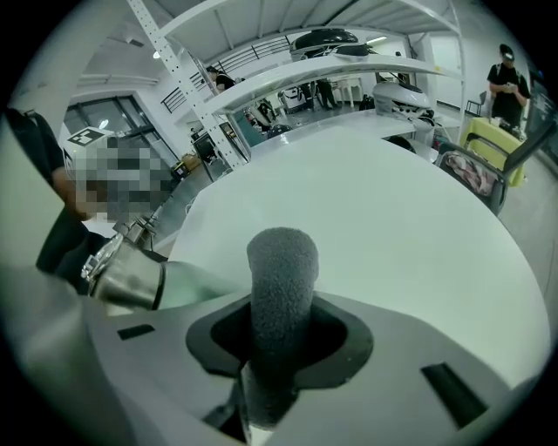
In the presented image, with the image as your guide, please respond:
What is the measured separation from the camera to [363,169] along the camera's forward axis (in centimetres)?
20.6

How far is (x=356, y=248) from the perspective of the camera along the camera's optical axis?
0.133 meters

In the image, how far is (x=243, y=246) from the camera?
202 millimetres

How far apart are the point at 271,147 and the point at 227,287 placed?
0.900 m

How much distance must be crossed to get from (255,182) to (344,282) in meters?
0.297

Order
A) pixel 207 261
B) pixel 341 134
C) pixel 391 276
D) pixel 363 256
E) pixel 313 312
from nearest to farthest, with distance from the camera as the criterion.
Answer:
1. pixel 313 312
2. pixel 391 276
3. pixel 363 256
4. pixel 207 261
5. pixel 341 134

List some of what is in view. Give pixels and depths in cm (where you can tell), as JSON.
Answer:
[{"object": "can", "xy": [126, 272]}, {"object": "cloth", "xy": [281, 296], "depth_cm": 6.3}]

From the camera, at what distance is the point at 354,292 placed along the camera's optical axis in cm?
10.7

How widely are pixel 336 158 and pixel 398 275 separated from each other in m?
0.256

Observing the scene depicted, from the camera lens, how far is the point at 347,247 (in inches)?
5.42

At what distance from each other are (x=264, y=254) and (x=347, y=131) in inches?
17.84

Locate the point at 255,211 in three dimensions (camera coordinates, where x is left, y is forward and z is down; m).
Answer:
(0.051, 0.249, -0.025)

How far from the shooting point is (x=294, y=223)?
0.628 ft

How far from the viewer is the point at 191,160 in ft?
11.704

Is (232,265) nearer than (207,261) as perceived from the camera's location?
Yes

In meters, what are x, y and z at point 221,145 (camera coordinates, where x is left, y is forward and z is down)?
(0.249, 0.478, -0.328)

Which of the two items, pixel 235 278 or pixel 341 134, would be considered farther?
pixel 341 134

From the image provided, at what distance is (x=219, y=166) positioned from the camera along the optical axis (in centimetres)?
259.5
